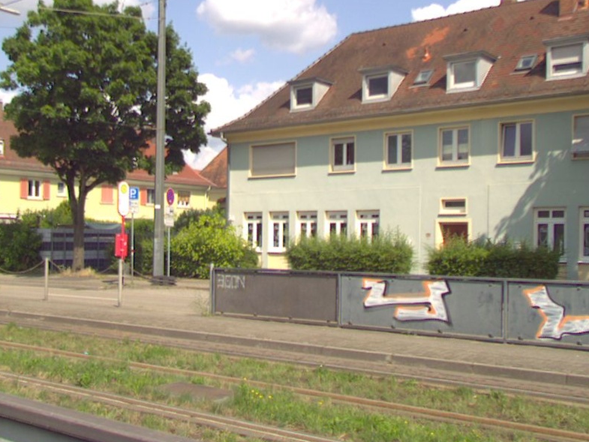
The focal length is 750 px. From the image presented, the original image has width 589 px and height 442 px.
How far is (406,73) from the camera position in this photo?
31.7 meters

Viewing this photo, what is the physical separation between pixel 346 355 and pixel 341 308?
208cm

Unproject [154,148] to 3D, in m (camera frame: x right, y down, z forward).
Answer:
(-5.38, -2.68, 28.14)

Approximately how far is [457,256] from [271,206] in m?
10.4

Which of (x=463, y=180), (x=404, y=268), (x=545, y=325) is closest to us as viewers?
(x=545, y=325)

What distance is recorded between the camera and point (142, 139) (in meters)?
30.1

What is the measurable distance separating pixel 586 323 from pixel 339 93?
2345 centimetres

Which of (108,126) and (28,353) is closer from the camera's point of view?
(28,353)

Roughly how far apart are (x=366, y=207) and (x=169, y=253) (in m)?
7.99

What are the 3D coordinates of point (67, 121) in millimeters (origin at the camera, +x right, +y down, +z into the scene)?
(-8232, -3499, 26243)

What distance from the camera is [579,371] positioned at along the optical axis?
8.91 metres

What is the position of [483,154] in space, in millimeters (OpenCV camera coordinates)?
(6428, -2222, 27171)

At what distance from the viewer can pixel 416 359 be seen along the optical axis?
31.9ft

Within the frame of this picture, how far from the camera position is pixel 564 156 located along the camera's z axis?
84.3 feet

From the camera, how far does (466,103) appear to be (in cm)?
2749

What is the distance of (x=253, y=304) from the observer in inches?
512

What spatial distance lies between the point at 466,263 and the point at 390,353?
14.0 meters

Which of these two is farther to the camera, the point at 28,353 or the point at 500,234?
the point at 500,234

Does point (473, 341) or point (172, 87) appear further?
point (172, 87)

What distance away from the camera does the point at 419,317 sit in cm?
1139

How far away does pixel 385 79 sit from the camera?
30295 millimetres

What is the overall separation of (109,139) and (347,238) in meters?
10.1

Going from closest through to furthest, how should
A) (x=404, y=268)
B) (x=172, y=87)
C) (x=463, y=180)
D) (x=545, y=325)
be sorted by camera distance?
(x=545, y=325) < (x=404, y=268) < (x=463, y=180) < (x=172, y=87)
